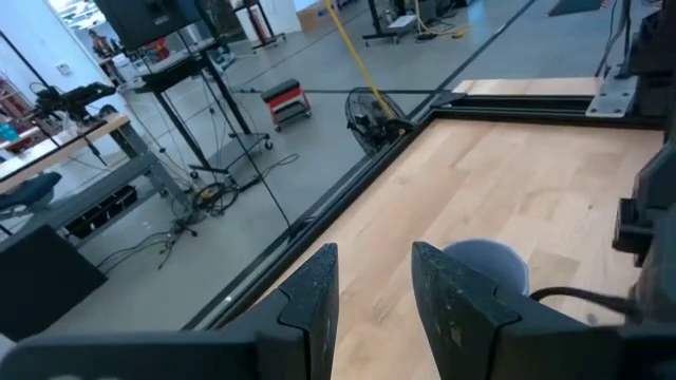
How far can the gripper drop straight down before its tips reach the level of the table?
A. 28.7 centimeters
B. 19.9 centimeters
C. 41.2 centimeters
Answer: A. 28.7 centimeters
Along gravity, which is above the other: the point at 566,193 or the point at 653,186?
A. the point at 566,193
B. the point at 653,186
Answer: B. the point at 653,186
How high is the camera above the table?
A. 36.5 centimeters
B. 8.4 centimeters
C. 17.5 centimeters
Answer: A. 36.5 centimeters
